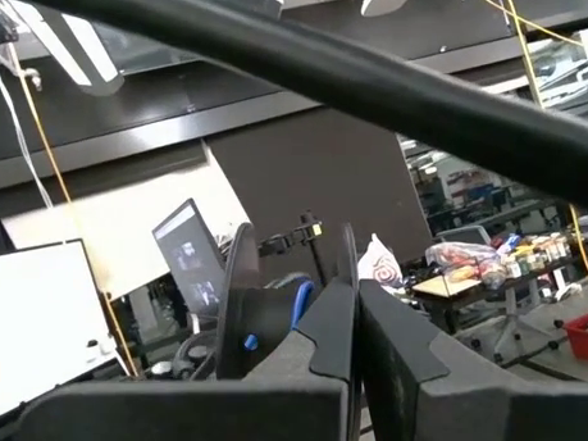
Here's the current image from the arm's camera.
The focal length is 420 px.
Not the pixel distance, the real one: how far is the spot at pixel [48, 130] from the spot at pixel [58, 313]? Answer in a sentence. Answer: The direct distance between the spot at pixel [48, 130] and the spot at pixel [58, 313] works out to 136 cm.
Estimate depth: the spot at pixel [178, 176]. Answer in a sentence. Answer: The depth at the spot at pixel [178, 176] is 334 cm.
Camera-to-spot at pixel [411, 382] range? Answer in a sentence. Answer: Relative to the camera, the spot at pixel [411, 382] sits at a depth of 6 cm.
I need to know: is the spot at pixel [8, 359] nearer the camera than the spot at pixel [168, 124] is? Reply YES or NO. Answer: YES.
